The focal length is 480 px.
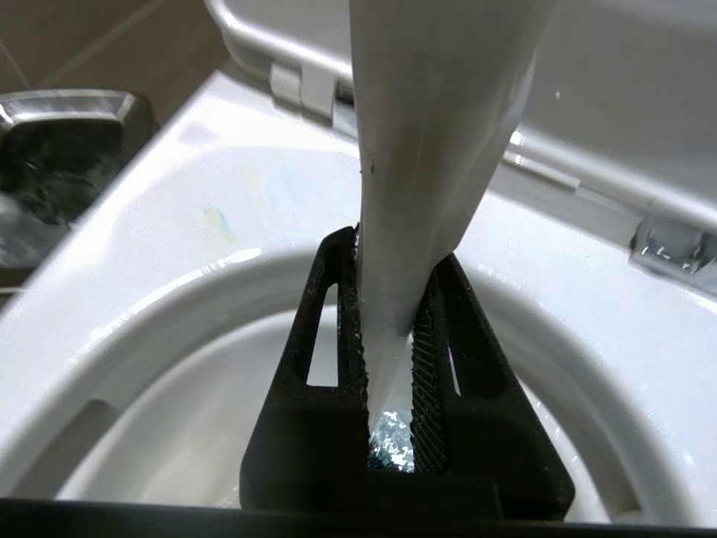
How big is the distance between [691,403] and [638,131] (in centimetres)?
12.3

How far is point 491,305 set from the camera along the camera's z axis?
25.2 centimetres

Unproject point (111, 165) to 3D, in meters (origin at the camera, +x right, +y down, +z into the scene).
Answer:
(-0.271, -0.113, 0.509)

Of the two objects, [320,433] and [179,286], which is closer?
[320,433]

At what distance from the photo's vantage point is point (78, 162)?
0.503 m

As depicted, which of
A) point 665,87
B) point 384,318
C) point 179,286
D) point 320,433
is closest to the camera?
point 320,433

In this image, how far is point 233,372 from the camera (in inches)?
11.64

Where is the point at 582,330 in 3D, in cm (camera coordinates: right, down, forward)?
(10.6, 2.9, 23.2)

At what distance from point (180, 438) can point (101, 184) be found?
36.2 centimetres

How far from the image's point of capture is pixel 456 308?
0.325 feet

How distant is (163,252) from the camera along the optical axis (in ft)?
0.782

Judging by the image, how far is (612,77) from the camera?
19.7 cm

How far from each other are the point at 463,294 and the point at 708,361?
0.194 m

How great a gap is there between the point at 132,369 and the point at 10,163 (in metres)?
0.345

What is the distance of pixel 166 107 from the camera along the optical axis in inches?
26.64

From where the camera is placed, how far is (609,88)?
7.91 inches

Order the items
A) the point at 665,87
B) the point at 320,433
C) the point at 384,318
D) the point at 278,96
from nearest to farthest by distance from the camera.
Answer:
the point at 320,433
the point at 384,318
the point at 665,87
the point at 278,96

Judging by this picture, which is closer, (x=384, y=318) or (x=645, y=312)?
(x=384, y=318)

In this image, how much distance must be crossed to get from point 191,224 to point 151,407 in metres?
0.113

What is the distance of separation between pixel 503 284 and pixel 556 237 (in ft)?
0.137

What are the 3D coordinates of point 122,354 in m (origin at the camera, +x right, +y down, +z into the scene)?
(-0.117, 0.042, 0.230)

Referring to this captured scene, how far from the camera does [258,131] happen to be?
27.9 centimetres
